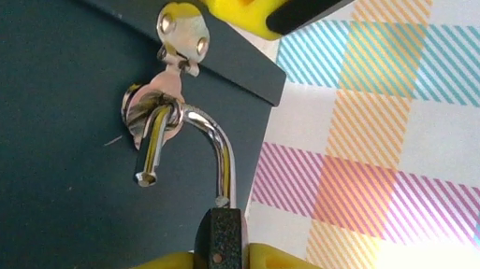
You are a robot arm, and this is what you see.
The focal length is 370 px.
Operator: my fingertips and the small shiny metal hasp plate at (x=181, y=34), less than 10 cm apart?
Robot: yes
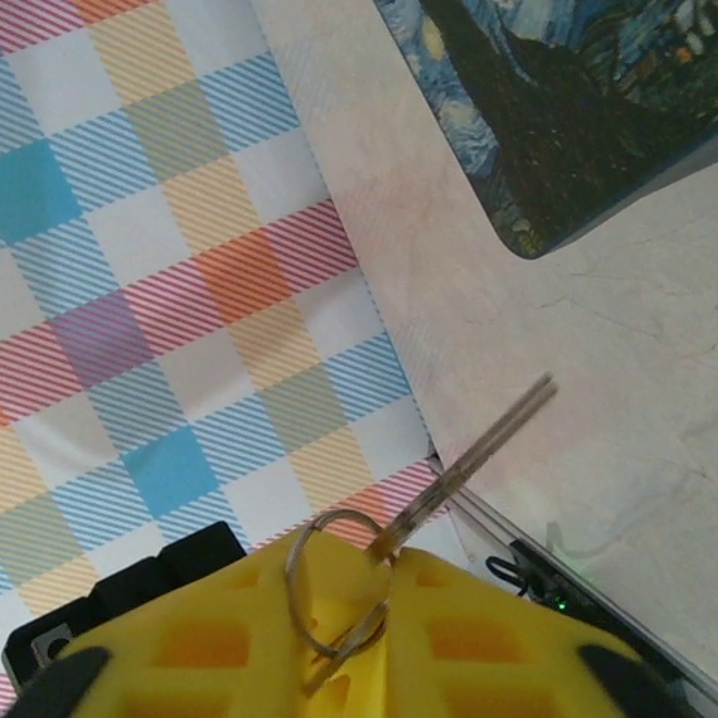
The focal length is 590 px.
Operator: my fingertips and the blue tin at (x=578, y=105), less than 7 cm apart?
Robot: no
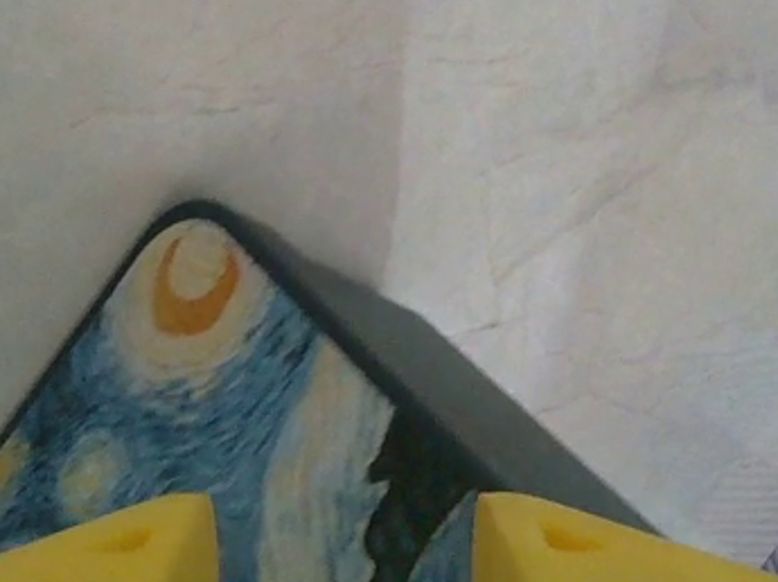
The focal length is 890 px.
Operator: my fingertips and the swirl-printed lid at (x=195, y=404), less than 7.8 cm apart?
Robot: yes
